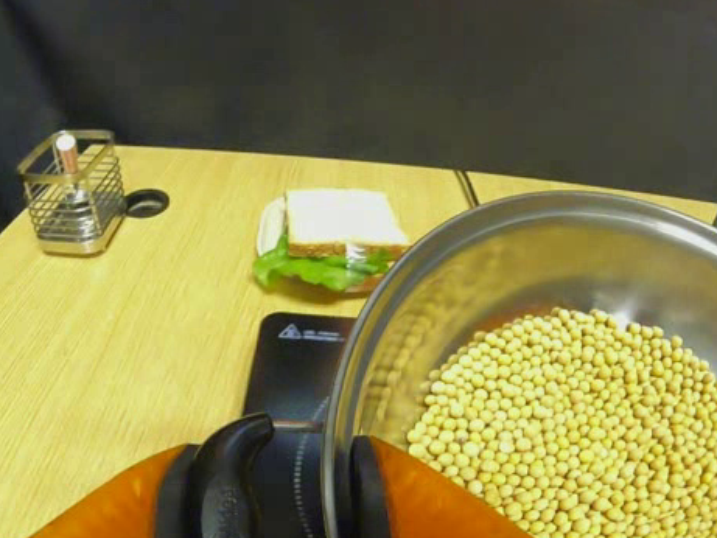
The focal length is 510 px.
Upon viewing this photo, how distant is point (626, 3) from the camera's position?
506mm

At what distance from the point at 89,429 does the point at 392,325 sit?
247mm

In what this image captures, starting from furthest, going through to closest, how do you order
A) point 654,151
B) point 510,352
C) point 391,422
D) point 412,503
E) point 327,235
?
point 654,151, point 327,235, point 510,352, point 391,422, point 412,503

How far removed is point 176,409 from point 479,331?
215 millimetres

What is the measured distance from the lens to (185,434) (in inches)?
12.17

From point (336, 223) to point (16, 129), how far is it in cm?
54.1

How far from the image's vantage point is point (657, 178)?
0.676 meters

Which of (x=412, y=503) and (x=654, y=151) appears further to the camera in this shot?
(x=654, y=151)

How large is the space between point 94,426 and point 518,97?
0.645 metres

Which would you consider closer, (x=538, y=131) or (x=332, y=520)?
(x=332, y=520)

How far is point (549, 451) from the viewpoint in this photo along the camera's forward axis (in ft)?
0.739

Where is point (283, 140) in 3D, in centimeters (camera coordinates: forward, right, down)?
(66.7, -10.1, -20.3)

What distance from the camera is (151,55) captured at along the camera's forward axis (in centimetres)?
56.2

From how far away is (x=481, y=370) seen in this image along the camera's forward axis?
25.6 cm

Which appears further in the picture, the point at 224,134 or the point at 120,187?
the point at 224,134

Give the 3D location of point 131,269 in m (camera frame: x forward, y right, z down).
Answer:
(0.436, -0.214, 0.004)

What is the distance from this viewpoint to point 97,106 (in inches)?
24.24

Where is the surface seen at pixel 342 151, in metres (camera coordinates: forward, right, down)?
(0.678, -0.019, -0.186)

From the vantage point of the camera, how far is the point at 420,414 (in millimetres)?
236

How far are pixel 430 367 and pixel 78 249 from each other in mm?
366

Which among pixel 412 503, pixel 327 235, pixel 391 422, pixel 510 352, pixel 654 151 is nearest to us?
pixel 412 503

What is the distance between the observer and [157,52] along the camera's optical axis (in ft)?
1.839

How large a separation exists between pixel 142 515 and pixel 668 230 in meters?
0.304
